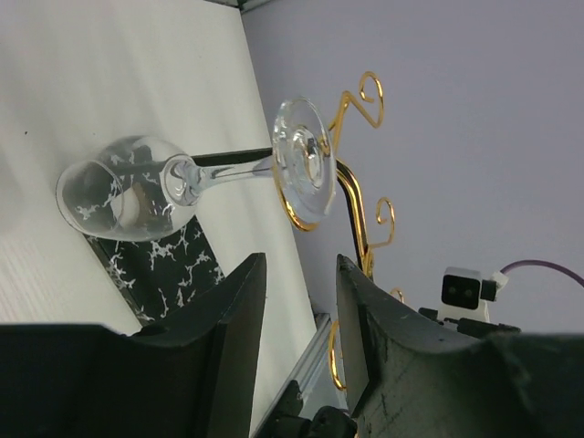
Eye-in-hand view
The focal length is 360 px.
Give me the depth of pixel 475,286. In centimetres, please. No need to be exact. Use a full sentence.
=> The distance from the camera to pixel 475,286 comes out to 41 centimeters.
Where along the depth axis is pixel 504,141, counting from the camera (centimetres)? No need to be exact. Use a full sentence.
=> The range from the camera to pixel 504,141 is 60 centimeters.
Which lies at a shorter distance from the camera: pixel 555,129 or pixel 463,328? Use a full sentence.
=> Between pixel 463,328 and pixel 555,129, the nearer to the camera turns out to be pixel 463,328.
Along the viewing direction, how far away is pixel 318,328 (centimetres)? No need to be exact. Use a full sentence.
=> Pixel 318,328 is at a depth of 87 centimeters.
